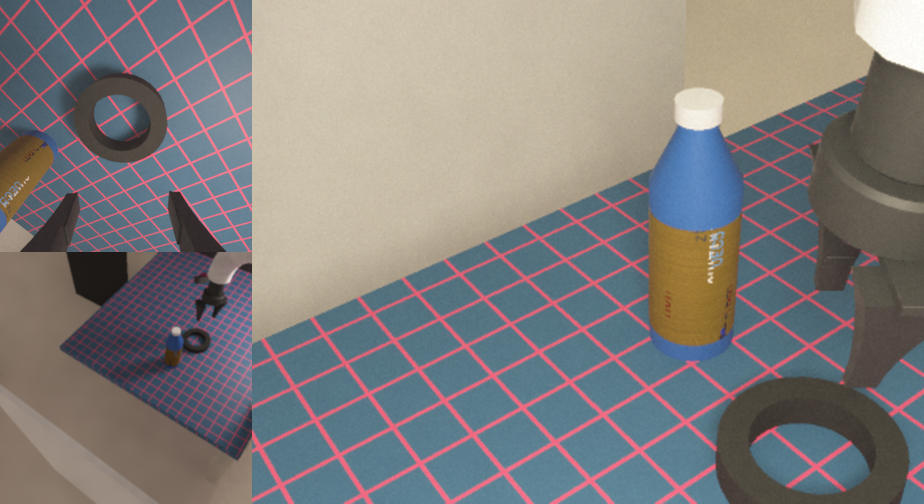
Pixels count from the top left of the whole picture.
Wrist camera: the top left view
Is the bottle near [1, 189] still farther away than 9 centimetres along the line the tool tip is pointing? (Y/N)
N
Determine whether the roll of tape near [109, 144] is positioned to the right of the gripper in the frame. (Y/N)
N
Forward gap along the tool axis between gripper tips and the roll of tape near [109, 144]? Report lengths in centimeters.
12.3
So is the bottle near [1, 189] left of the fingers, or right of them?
left
